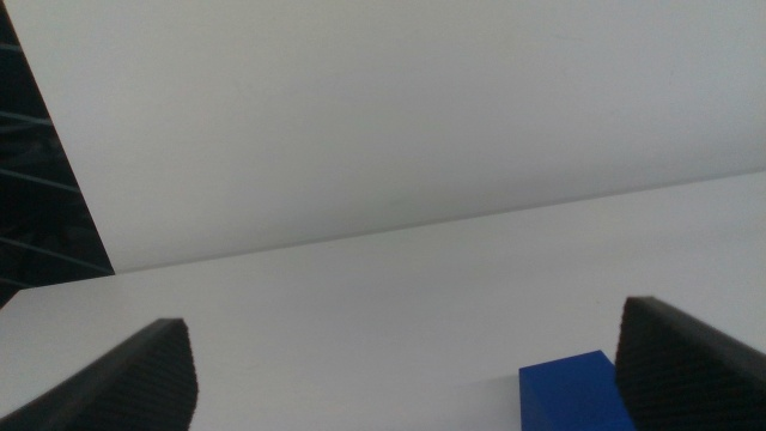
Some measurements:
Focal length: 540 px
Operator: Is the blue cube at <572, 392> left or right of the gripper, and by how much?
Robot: right: 9.2cm
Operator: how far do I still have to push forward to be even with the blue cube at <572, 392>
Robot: roughly 12.4cm
